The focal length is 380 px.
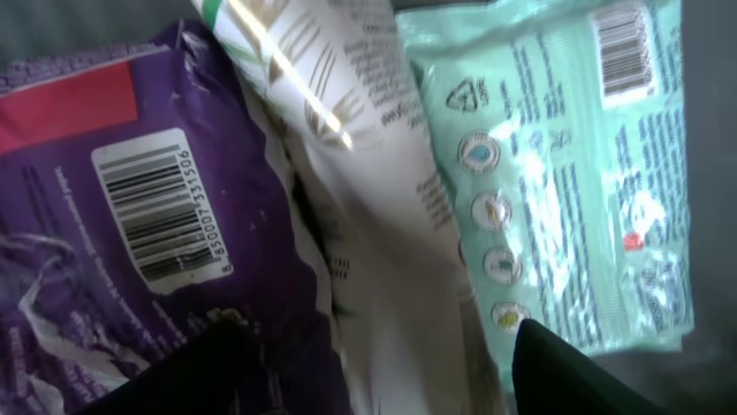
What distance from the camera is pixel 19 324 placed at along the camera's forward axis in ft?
0.26

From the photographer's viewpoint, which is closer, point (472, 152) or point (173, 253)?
point (173, 253)

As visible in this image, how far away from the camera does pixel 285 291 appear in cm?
8.6

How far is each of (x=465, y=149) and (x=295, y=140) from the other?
0.06m

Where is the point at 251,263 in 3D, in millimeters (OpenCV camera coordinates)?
(-26, 12, 83)

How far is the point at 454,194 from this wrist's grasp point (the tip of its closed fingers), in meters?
0.05

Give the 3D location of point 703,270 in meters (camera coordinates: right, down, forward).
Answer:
(0.127, 0.023, 0.141)

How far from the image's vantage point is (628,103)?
115mm

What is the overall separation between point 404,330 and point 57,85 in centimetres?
9.1

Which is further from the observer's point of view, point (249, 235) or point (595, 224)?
point (595, 224)

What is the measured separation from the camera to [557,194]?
0.394 feet

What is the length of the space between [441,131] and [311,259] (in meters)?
0.06

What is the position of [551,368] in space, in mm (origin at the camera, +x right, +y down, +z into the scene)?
(34, 30, 70)

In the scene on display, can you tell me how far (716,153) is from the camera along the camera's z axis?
0.13 m

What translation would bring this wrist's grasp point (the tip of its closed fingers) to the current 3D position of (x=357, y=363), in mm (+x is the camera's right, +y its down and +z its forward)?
(-2, 5, -2)

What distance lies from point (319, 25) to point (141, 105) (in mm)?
40

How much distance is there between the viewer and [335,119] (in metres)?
0.08

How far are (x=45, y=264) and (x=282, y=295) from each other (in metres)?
0.05

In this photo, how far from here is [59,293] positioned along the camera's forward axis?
79 millimetres

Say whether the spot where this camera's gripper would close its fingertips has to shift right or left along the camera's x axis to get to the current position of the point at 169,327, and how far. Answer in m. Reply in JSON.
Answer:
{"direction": "left", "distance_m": 0.044}

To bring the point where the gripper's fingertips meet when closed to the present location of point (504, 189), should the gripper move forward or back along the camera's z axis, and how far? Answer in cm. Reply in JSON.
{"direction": "forward", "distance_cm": 2.4}

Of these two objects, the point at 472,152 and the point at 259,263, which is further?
the point at 472,152

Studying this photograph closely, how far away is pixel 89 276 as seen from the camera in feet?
0.26

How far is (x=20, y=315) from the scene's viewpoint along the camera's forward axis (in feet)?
0.25
